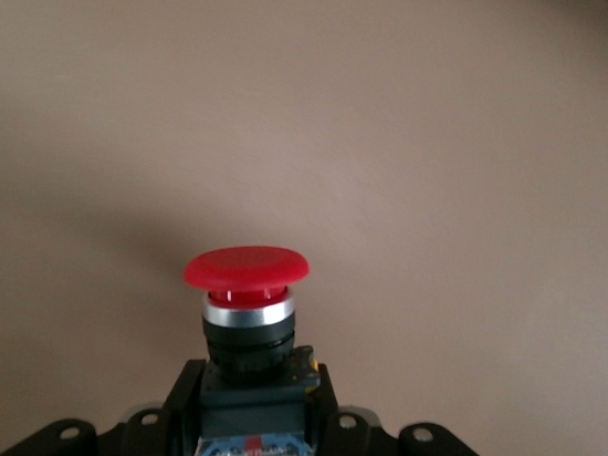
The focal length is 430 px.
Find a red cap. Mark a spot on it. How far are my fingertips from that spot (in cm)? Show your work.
Where the fingertips would meet: pixel (259, 387), depth ≈ 16.4 cm
Red cap: pixel (242, 277), depth ≈ 12.5 cm
Ahead = object depth − fingertip depth = 12.5 − 16.4 = -3.9 cm
Right of the fingertips ≈ -0.2 cm
Down from the fingertips ≈ -4.6 cm
Distance = √(ahead² + right² + down²) = √((-3.9)² + (-0.2)² + (-4.6)²) = 6.0 cm
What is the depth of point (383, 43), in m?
0.353
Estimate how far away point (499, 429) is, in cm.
38.9
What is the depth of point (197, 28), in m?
0.337
